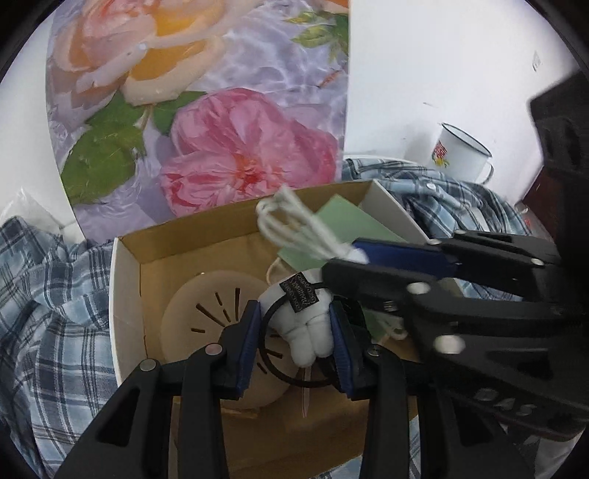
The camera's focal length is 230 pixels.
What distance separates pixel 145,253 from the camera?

0.157m

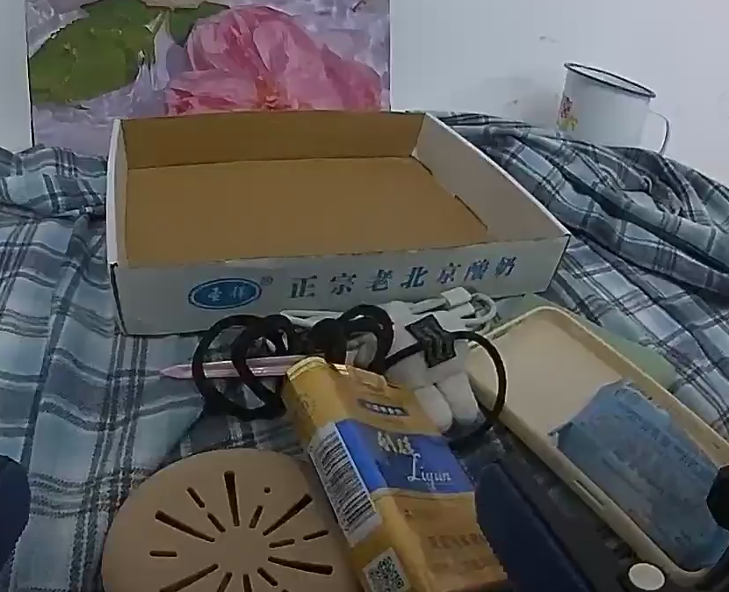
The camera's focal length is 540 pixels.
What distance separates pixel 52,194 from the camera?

0.293m

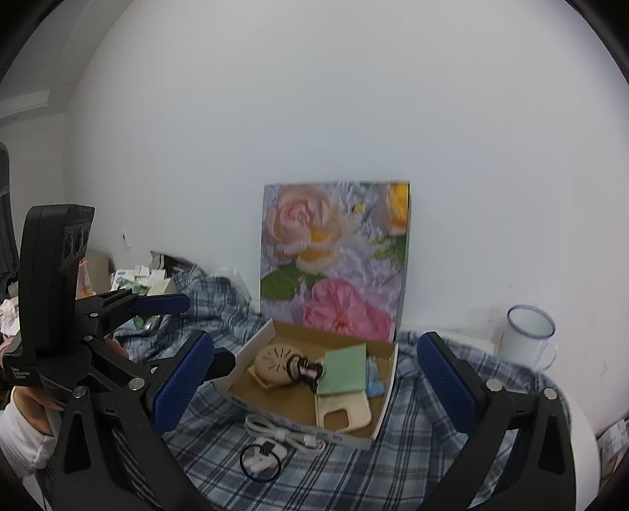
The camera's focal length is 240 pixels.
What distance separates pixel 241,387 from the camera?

0.342m

